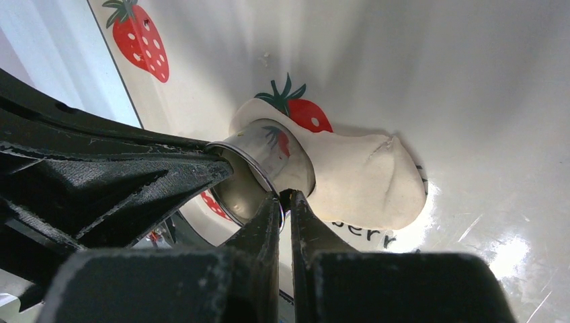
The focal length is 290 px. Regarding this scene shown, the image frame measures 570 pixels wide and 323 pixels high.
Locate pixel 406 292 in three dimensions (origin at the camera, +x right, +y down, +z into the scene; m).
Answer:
(0.013, 0.014, 0.032)

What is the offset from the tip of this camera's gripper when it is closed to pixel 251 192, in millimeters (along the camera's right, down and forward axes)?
(-21, 1, 25)

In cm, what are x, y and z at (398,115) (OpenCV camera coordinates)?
(4.3, -1.8, 11.1)

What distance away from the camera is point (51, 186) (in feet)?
0.41

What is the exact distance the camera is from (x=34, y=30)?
34.3cm

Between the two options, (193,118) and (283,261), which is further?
(193,118)

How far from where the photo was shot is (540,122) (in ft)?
0.28

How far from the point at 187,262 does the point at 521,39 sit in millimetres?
98

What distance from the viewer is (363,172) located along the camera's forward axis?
0.13 metres

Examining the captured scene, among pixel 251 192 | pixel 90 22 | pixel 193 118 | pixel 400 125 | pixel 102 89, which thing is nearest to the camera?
pixel 400 125

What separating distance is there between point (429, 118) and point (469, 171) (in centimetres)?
2.5

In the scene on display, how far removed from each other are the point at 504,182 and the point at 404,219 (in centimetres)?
4.4

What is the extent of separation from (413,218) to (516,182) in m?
0.04

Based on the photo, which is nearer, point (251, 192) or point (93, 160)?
point (93, 160)

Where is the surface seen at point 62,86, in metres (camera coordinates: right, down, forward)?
(-0.308, -0.105, 0.393)

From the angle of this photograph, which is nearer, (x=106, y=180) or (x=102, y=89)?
(x=106, y=180)

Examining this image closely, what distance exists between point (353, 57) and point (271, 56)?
42 mm

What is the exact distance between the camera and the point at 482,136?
97 millimetres

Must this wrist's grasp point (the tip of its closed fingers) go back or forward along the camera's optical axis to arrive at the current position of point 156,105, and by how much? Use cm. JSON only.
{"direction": "forward", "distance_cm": 8.2}

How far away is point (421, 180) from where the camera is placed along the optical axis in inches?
4.66

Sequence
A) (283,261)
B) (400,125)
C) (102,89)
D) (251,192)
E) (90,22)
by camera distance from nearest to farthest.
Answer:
(283,261) < (400,125) < (251,192) < (90,22) < (102,89)

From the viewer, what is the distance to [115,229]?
149mm

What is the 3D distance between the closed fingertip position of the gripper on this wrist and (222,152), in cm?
4.4

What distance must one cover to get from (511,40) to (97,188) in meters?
0.17

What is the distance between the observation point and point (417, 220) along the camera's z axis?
13.2 cm

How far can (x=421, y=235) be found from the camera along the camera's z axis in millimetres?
136

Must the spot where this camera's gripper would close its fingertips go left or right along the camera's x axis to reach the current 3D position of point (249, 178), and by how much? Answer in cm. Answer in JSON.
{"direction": "left", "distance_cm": 2.2}
